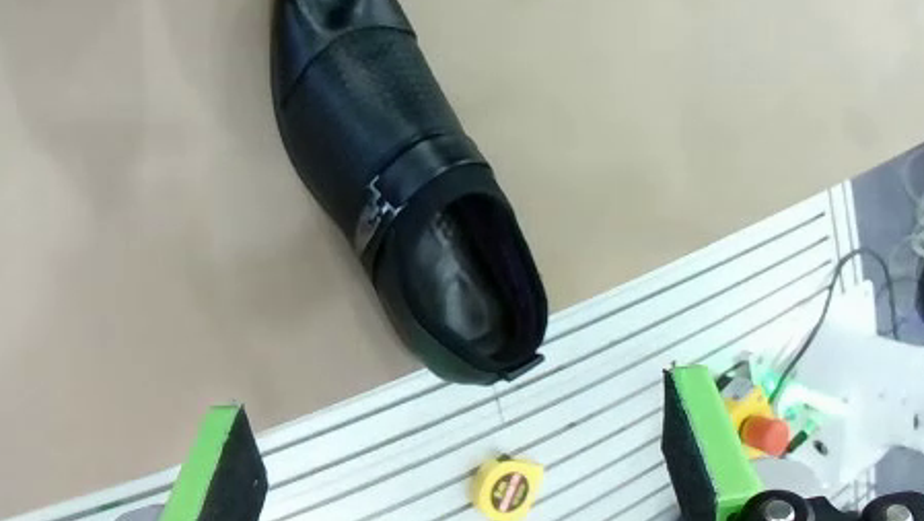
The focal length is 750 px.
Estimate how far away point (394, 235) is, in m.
0.396
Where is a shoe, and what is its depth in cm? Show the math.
Pixel: (377, 147)
Edge pixels: (323, 205), (460, 128)
Span in pixels = sqrt((460 - 323)^2 + (205 - 128)^2) = 157 px
Real span ≈ 9.0 cm
Distance from the camera = focal length * real span / span in pixels = 750 * 9.0 / 157 = 43.0 cm
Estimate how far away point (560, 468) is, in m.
0.662
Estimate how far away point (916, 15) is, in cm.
75.4
